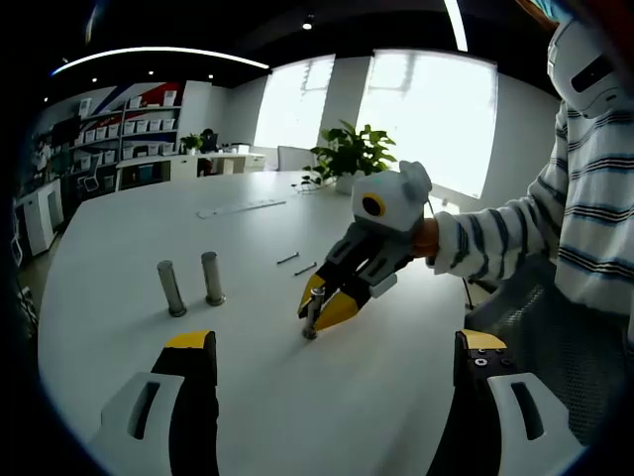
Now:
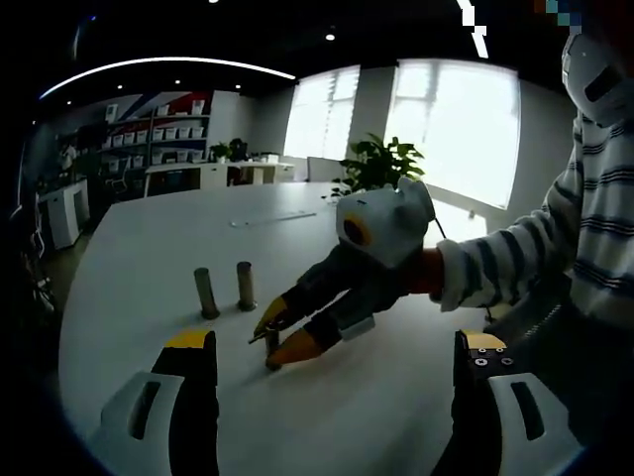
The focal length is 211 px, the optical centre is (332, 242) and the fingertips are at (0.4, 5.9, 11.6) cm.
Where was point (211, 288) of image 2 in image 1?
[176, 283]
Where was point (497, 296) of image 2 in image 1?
[485, 267]
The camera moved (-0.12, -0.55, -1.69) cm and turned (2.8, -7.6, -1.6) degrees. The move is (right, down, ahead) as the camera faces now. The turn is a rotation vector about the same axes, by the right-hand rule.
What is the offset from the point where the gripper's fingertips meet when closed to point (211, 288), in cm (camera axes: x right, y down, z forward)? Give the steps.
Match in image 1: (176, 283)
Lens distortion: too large to triangulate
Depth by eye: about 21.8 cm
Right of the camera: about -14.4 cm
Down from the camera: about 5.5 cm
From the fingertips = (right, down, depth) - fingertips = (-14.4, 5.5, 21.8) - (0.4, 5.9, 11.6) = (-14.8, -0.4, 10.2) cm
Is that point where the fingertips would close? no
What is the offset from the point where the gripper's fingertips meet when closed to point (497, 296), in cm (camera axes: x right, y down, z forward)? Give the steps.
Match in image 1: (485, 267)
Lens distortion: too large to triangulate
Depth by eye: about 18.8 cm
Right of the camera: about 19.7 cm
Down from the camera: about 6.3 cm
From the fingertips = (right, down, depth) - fingertips = (19.7, 6.3, 18.8) - (0.4, 5.9, 11.6) = (19.3, 0.4, 7.2) cm
Is that point where the fingertips would close? no
